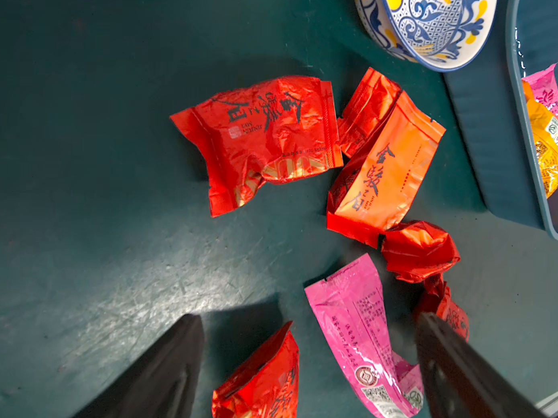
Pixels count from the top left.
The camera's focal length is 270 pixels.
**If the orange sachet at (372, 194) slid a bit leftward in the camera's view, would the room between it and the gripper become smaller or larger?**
smaller

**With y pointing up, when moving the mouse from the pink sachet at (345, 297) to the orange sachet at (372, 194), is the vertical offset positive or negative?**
positive

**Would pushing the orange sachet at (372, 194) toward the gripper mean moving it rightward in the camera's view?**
no

